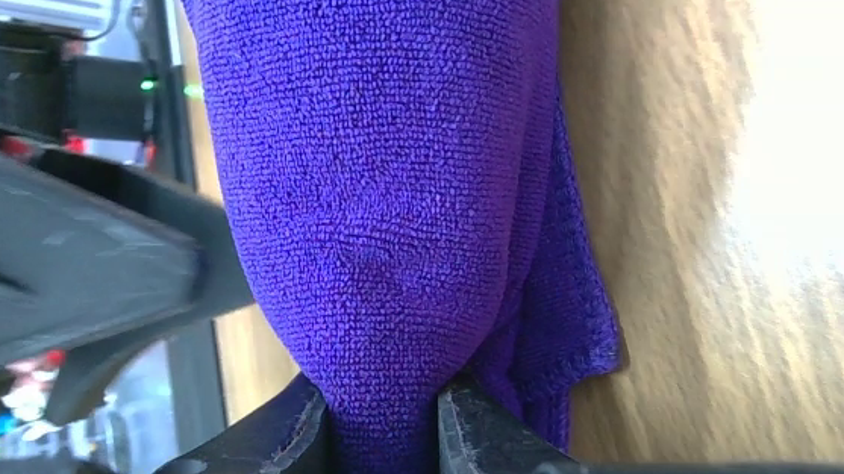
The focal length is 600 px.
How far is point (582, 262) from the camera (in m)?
0.121
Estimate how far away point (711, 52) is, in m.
0.099
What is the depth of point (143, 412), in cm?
52.6
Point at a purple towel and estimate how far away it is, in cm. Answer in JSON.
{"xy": [378, 46], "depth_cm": 9.7}
